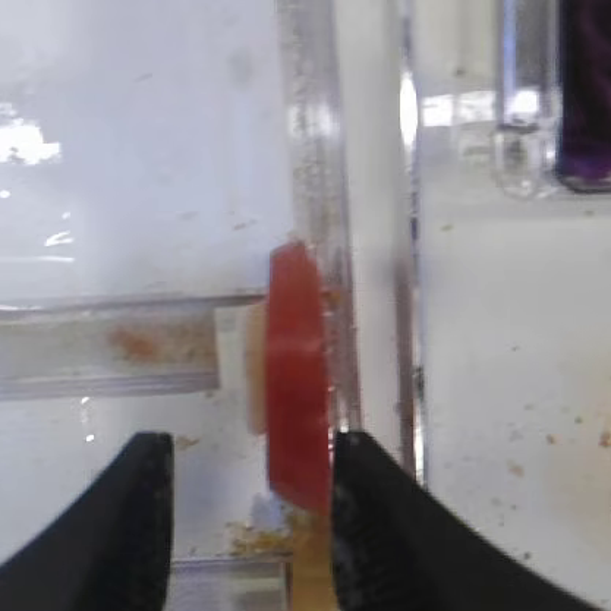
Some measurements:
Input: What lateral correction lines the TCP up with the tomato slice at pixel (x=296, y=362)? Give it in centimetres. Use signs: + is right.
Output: +1.2
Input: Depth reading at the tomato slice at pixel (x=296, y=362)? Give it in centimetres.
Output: 18.5
